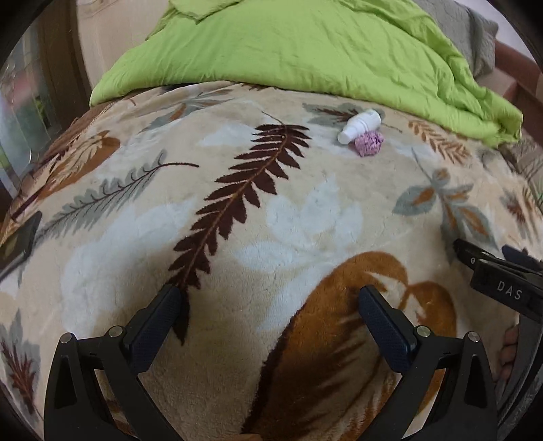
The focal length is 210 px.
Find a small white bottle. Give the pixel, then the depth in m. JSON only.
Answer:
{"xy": [360, 126], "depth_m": 0.198}

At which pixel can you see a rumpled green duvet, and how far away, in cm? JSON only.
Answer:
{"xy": [305, 48], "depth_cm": 29.8}

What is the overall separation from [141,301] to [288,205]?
11.6cm

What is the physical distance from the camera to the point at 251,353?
0.283ft

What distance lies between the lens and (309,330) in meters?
0.095

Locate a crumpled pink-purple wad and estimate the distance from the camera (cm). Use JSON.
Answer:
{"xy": [369, 143], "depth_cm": 19.1}

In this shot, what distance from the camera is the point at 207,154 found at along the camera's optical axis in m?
0.170

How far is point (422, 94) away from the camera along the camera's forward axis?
1.005 feet

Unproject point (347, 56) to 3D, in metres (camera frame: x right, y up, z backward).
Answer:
(0.166, 0.367, -0.315)

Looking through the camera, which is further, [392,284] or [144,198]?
[144,198]

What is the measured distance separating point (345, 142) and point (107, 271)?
242 millimetres

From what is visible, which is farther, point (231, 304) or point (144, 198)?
point (144, 198)

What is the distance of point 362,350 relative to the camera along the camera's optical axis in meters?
0.087

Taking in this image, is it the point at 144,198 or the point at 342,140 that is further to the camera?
the point at 342,140

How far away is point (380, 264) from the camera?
121 mm

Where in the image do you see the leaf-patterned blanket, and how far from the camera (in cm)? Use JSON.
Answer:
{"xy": [238, 210], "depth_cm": 14.1}

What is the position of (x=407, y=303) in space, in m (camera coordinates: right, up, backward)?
(0.085, -0.048, -0.102)

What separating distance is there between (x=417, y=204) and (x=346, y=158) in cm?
8.4

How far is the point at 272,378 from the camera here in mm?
79

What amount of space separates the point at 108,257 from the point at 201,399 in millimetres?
109

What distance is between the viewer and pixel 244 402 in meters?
0.070
